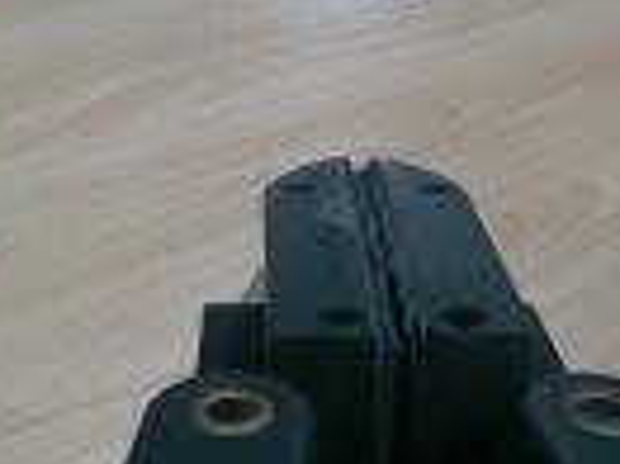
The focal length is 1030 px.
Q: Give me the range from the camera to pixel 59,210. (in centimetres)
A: Its depth is about 35.1 cm.
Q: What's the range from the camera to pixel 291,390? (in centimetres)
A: Around 7.5 cm.
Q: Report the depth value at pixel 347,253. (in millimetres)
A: That's 94 mm.
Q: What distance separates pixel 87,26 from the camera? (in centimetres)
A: Pixel 87,26 sits about 43.2 cm away.
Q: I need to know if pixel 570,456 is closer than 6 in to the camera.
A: Yep
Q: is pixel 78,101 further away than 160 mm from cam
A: Yep
